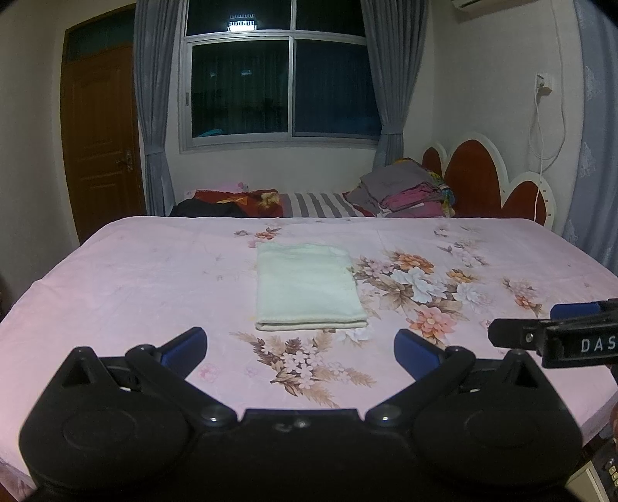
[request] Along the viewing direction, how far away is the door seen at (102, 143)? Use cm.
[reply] Estimated at 188 centimeters.
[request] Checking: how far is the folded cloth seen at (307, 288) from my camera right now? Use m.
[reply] Somewhere near 0.52 meters.
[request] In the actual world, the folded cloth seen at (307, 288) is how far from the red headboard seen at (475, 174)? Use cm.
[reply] Best guess: 171 centimeters.
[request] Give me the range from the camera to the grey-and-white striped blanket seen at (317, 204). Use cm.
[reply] It's about 210 centimeters away.
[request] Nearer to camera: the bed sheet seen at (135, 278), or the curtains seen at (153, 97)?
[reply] Looks like the bed sheet.
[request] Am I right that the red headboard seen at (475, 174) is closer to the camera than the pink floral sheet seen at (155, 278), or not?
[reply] no
